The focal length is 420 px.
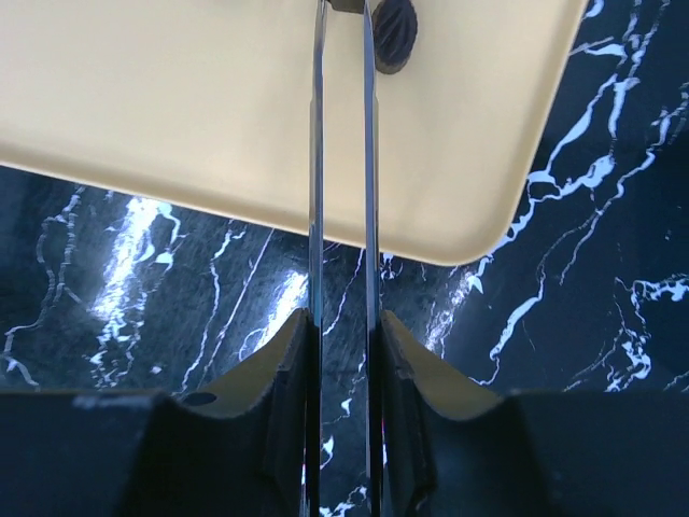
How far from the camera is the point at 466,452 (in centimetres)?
4.7

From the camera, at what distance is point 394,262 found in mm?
252

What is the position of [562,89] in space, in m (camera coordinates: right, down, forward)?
(0.118, -0.095, 0.230)

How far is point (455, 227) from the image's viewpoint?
0.245 metres

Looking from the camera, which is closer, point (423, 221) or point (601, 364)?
point (423, 221)

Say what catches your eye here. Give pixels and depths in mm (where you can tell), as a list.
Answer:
- ribbed dark chocolate [395,30]: 203 mm
- brown scrap [345,5]

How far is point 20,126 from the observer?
0.717 ft

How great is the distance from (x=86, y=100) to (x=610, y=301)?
1.069ft

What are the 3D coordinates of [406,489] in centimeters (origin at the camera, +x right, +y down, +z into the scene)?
(1.0, 4.0, 7.4)

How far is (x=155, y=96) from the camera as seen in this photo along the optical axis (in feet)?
0.717

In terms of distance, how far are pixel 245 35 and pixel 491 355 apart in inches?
9.27

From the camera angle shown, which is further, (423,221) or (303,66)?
(423,221)

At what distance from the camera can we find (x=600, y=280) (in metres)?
0.262

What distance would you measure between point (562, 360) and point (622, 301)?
5.3 centimetres

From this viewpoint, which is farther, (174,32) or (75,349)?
(75,349)

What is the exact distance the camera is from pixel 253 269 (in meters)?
0.249

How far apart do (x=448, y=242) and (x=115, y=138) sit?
19.2cm

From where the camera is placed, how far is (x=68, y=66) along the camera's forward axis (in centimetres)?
21.2
